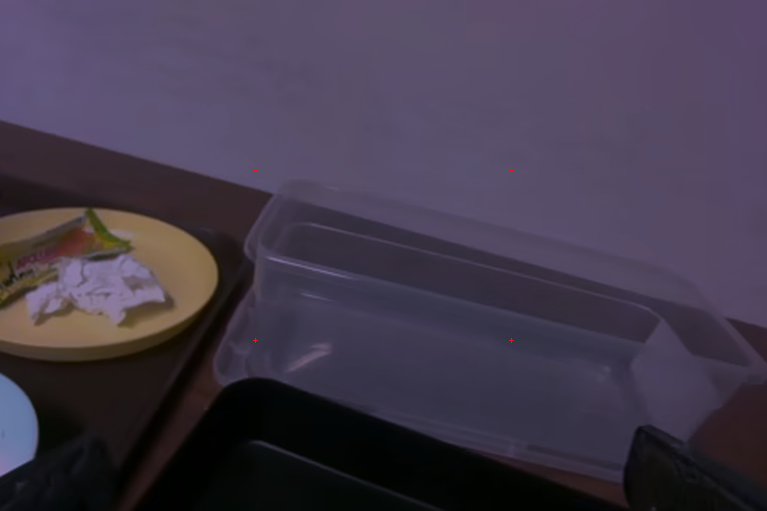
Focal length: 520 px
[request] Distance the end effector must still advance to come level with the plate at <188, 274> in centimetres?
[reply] 30.5 cm.
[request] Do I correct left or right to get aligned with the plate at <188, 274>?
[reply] Left, I think.
